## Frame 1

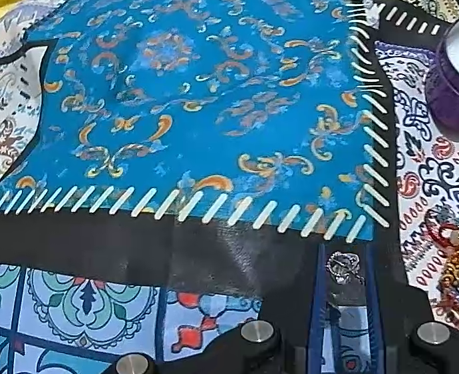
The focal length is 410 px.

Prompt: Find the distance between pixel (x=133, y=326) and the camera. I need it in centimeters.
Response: 14.8 cm

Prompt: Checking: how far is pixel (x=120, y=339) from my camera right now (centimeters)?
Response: 14.6 cm

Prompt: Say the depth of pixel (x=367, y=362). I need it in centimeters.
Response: 14.2 cm

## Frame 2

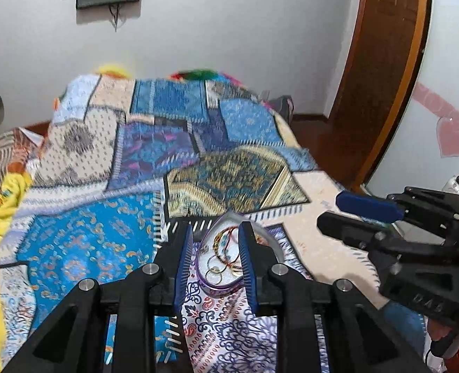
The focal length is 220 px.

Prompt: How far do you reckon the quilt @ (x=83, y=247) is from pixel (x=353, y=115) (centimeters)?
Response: 221.1 cm

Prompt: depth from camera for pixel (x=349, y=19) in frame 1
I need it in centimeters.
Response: 24.7 cm

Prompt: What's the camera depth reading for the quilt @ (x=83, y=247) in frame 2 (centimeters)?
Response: 23.5 cm

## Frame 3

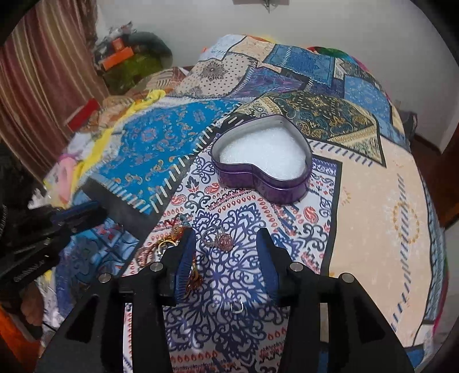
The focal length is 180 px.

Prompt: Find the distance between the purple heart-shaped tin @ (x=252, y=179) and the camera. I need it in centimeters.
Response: 16.6 cm

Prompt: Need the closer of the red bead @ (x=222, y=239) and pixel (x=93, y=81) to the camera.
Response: the red bead @ (x=222, y=239)

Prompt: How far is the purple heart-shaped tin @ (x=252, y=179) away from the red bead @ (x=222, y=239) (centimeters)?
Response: 6.2 cm

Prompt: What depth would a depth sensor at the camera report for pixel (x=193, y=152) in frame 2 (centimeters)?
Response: 43.8 cm

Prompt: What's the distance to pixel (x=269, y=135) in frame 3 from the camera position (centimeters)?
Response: 18.7 cm

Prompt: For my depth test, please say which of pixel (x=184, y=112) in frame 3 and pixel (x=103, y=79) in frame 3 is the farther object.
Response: pixel (x=103, y=79) in frame 3

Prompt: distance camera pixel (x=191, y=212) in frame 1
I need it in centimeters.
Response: 16.7 cm

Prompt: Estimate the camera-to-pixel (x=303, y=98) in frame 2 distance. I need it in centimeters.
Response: 193.7 cm

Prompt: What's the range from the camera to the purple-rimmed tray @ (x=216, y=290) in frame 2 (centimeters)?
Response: 20.9 cm

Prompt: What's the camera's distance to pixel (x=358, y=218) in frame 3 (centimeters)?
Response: 13.9 cm

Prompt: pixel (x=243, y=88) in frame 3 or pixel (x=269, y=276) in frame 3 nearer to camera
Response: pixel (x=269, y=276) in frame 3

